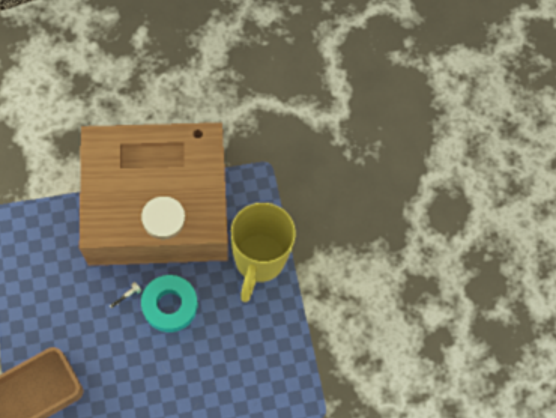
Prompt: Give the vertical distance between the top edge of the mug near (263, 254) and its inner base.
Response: approximately 9.1 centimetres

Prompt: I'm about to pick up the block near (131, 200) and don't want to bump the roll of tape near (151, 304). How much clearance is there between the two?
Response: approximately 2.3 centimetres

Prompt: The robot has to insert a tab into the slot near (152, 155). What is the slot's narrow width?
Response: approximately 3.4 centimetres

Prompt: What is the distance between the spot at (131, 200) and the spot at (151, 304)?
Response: approximately 12.9 centimetres

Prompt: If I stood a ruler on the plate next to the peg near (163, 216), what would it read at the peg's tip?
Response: approximately 1.2 centimetres

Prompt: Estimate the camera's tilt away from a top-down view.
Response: approximately 22°

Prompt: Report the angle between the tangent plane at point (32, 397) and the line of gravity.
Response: approximately 90°

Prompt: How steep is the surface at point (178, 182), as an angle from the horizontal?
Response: approximately 0°

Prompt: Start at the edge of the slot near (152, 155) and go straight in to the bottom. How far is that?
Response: approximately 1.0 centimetres

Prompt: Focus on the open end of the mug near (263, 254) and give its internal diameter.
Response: approximately 7.3 centimetres

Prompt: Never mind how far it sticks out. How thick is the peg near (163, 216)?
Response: approximately 5.1 centimetres

